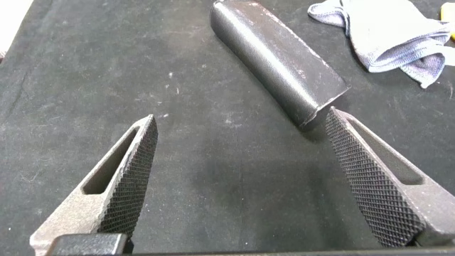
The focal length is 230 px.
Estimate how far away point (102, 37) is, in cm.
30.0
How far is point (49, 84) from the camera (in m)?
0.261
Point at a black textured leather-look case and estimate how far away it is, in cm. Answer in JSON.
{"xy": [279, 58], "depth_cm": 22.9}
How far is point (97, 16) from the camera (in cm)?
32.2
